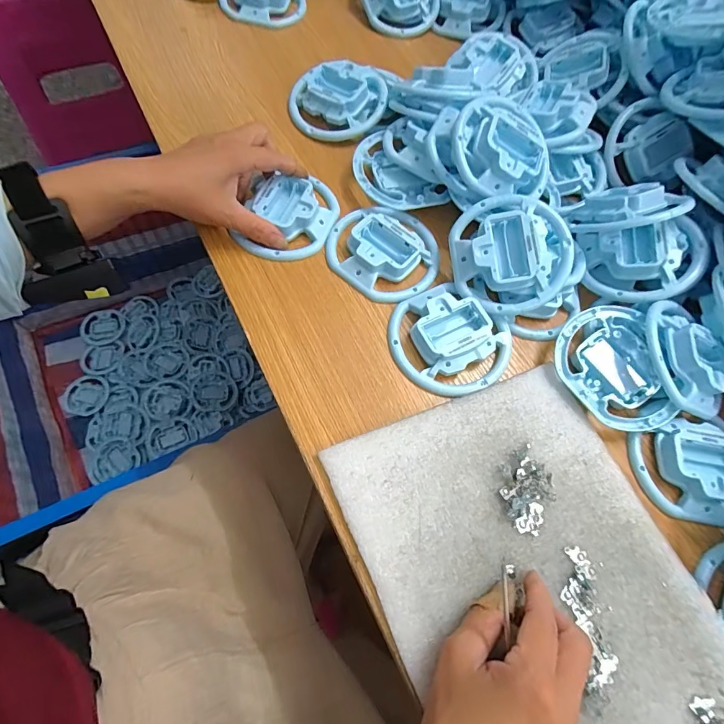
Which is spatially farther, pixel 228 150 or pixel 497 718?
pixel 228 150

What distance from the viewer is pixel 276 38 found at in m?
0.496

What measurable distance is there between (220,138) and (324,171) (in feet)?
0.399

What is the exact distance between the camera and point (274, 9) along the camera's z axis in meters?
0.499

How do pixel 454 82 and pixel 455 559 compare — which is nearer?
pixel 455 559

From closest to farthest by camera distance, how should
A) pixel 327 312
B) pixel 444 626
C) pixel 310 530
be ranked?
pixel 444 626, pixel 327 312, pixel 310 530

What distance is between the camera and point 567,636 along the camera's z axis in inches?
9.29

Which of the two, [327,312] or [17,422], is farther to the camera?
[17,422]

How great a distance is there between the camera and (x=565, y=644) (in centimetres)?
23.3

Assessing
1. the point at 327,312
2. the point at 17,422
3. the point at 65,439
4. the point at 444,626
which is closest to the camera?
the point at 444,626

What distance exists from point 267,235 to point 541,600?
1.102 feet

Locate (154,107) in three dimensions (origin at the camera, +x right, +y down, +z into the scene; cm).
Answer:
(-22.1, -27.1, 43.6)

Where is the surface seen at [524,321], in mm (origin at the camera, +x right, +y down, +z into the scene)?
(147, -36, 371)

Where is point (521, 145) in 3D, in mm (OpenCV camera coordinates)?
(143, -193, 365)

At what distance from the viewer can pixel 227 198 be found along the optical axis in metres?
0.339

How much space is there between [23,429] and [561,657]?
0.986 metres

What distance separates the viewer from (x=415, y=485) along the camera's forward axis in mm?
297

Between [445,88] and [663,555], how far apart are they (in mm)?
428

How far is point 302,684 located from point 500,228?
458 millimetres

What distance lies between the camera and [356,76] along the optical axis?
0.422 m

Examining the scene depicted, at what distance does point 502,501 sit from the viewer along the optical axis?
0.299m

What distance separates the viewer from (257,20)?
0.499 m

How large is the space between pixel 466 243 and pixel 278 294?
6.64 inches
